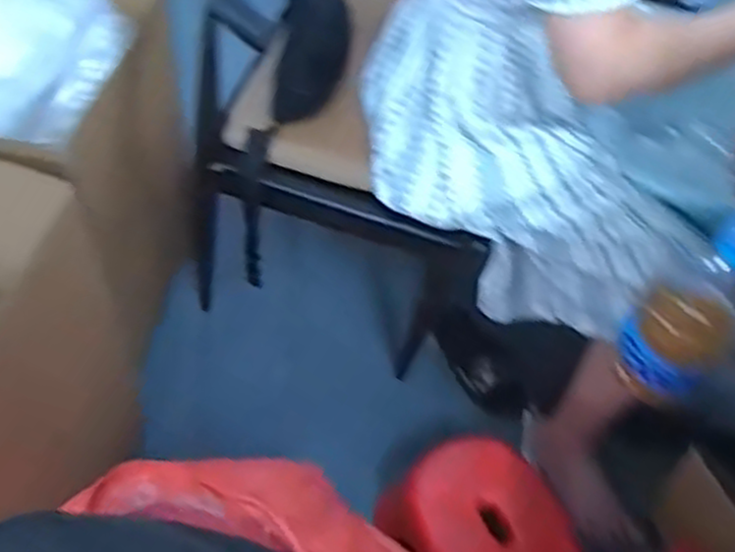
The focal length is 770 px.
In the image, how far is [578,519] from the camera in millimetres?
1175

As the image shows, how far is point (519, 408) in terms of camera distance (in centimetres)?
128.4

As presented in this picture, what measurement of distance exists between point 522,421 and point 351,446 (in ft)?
0.934

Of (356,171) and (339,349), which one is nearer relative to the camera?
(356,171)

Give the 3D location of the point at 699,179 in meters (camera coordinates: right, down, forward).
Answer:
(0.491, -0.145, 1.171)

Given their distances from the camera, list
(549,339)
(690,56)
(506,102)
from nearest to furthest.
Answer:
(690,56)
(506,102)
(549,339)

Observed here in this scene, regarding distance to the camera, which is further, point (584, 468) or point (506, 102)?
point (584, 468)

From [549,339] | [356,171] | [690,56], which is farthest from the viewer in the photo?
[549,339]

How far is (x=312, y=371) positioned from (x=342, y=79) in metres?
0.499

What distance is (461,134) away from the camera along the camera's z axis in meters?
0.970

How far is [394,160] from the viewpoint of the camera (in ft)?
3.298

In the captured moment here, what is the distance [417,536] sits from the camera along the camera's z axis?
1.074 m

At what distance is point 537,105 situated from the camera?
96.0cm

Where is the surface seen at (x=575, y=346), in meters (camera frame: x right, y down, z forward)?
(0.331, 0.112, 1.264)

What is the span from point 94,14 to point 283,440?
750 millimetres

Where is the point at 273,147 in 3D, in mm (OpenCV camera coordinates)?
(-132, -181, 1061)

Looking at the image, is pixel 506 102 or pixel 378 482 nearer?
pixel 506 102

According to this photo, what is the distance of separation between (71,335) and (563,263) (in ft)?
2.149

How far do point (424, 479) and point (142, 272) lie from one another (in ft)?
1.718

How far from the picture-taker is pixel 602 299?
3.327 feet

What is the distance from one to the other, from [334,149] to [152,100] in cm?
26.2

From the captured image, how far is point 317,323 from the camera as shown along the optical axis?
132.3 centimetres

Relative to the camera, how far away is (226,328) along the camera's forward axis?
1.326 m
